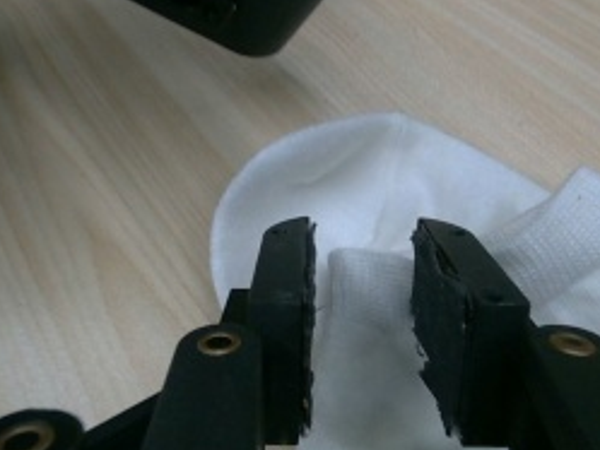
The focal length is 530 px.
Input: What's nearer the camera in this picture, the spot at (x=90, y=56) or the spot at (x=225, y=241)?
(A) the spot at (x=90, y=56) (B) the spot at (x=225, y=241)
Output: (B)
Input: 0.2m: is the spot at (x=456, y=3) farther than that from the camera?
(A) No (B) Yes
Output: (A)
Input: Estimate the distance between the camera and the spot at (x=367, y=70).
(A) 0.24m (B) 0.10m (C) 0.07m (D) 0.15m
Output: (D)
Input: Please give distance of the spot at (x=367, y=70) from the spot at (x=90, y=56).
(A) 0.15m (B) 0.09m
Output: (B)
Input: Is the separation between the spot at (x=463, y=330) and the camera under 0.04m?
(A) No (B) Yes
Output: (A)
